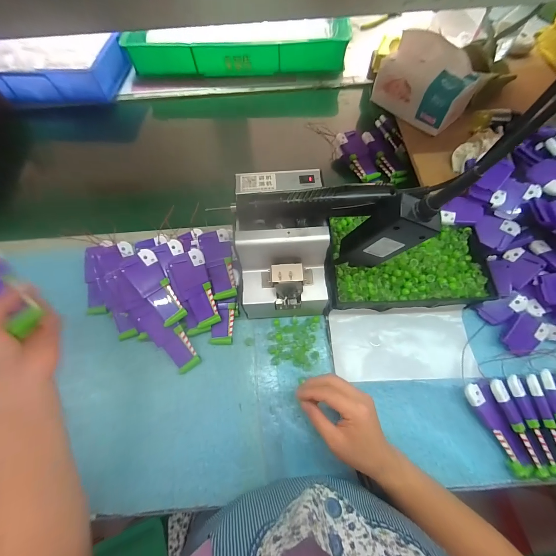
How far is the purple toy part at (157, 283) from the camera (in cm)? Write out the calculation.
Edge pixels: (136, 255), (184, 317)
Real size ~ 11.9 cm
Apparent size = sqrt((184 - 136)**2 + (317 - 255)**2) = 78 px
Focal length ~ 270 px
Depth = focal length * real size / apparent size = 270 * 11.9 / 78 = 41.2 cm
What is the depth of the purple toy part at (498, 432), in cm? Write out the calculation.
Edge pixels: (471, 382), (527, 479)
Real size ~ 15.2 cm
Apparent size = sqrt((527 - 471)**2 + (479 - 382)**2) = 112 px
Depth = focal length * real size / apparent size = 270 * 15.2 / 112 = 36.6 cm
